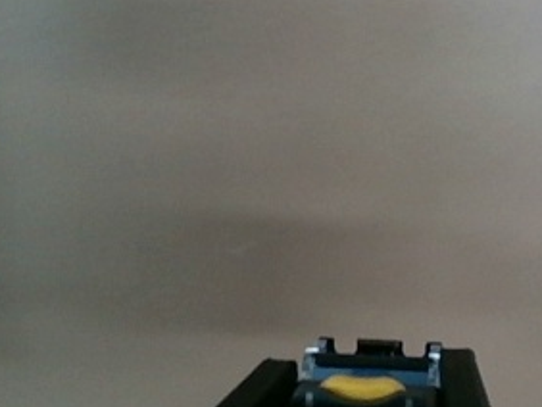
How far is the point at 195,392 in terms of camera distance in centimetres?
29.4

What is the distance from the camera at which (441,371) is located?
0.491ft

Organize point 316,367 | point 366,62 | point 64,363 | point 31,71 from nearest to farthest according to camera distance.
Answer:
point 316,367 → point 366,62 → point 31,71 → point 64,363

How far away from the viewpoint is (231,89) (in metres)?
0.26

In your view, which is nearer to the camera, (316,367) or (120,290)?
(316,367)

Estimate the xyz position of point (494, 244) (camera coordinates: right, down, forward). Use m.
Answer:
(0.078, 0.015, 0.256)

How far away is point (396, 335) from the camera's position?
272 mm

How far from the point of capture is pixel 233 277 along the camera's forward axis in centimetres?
27.7

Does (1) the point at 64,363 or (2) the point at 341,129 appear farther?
(1) the point at 64,363

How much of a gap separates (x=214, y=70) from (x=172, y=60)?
0.01 metres

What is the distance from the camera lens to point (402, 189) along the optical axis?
25.6 cm

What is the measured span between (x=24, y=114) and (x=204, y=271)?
8.2cm

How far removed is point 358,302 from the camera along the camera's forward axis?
0.27m

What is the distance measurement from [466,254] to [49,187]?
0.15 m

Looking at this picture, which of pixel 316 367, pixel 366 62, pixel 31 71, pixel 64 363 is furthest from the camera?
pixel 64 363

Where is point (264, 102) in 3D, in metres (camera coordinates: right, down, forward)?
(-0.002, -0.034, 0.256)

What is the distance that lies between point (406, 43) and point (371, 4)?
0.02 m

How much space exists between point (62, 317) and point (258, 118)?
0.343 feet

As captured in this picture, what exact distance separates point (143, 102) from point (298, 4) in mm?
63

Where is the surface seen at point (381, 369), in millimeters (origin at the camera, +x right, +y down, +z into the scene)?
(22, 32, 147)

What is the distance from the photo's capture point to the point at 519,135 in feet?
0.80

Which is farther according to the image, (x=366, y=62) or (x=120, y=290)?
(x=120, y=290)

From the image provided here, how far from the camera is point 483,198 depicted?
0.25 meters
